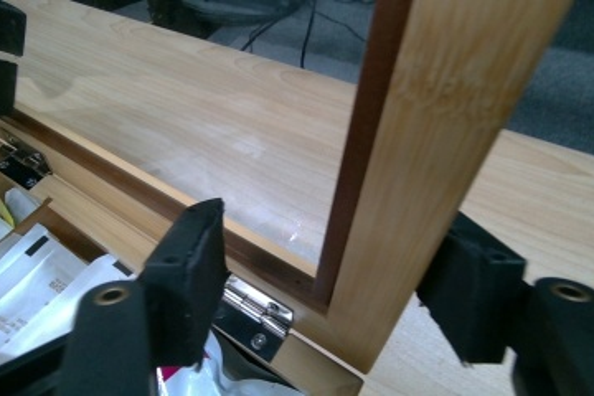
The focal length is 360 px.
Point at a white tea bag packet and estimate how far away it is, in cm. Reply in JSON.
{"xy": [50, 264], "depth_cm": 15.7}
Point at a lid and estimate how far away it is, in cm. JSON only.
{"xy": [311, 160], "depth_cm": 25.3}
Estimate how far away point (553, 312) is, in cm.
5.9
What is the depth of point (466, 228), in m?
0.08
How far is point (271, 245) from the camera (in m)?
0.12
